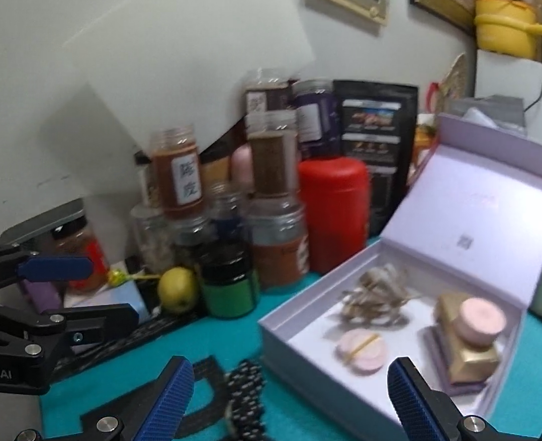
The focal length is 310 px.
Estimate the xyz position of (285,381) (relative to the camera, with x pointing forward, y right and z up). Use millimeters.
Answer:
(279, 14, -159)

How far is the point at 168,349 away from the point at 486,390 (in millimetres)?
358

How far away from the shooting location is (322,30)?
538 mm

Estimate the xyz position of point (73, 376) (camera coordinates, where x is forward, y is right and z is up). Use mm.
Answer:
(284, -246, -174)

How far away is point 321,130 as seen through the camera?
41.8 centimetres

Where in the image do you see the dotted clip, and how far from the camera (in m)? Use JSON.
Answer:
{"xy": [247, 410], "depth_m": 0.210}

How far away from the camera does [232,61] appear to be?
40.6cm

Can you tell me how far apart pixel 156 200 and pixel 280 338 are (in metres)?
0.28

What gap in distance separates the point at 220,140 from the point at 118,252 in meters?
0.24

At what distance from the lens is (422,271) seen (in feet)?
1.20

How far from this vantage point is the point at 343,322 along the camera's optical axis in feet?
1.13

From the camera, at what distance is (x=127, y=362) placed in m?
0.31

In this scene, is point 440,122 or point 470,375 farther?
point 440,122

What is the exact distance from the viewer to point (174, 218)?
0.38m

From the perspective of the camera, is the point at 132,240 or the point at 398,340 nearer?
the point at 398,340

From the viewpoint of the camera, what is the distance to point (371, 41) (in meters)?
0.62

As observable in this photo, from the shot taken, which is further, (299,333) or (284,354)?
(299,333)

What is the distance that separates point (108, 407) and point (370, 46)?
813 mm
